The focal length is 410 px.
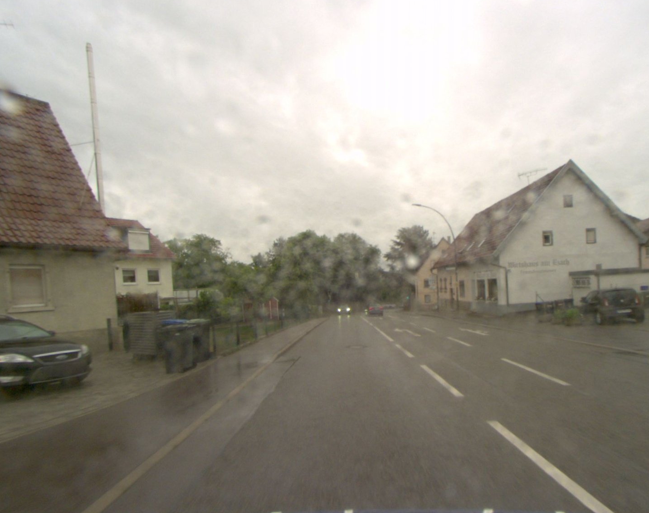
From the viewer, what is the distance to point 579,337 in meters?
13.7

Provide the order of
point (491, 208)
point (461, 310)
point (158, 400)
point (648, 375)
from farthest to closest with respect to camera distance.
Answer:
point (491, 208), point (461, 310), point (648, 375), point (158, 400)

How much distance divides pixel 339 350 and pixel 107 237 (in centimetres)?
873

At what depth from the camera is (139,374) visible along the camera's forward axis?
9.81 metres

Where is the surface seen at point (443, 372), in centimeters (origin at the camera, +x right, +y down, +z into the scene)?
(270, 262, 888)

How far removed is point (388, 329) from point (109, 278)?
12.9 m

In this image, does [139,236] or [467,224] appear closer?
[139,236]

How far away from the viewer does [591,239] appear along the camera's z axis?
92.6ft

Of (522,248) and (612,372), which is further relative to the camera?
(522,248)

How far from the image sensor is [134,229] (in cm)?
3367

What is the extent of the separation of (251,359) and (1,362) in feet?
17.8

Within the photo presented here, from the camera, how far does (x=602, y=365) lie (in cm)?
885

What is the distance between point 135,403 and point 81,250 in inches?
320

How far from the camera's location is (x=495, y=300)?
29.3 metres

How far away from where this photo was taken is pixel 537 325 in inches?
757

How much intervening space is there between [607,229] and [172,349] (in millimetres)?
30337

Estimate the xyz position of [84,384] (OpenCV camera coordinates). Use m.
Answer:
(-4.74, 2.58, 8.29)

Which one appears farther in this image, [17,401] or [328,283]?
[328,283]

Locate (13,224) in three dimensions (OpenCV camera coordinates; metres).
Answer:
(-8.96, -0.82, 12.82)

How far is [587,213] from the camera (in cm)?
2828

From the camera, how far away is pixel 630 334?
510 inches

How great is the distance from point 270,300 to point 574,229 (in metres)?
22.1

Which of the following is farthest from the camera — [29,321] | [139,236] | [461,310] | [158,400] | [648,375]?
[461,310]
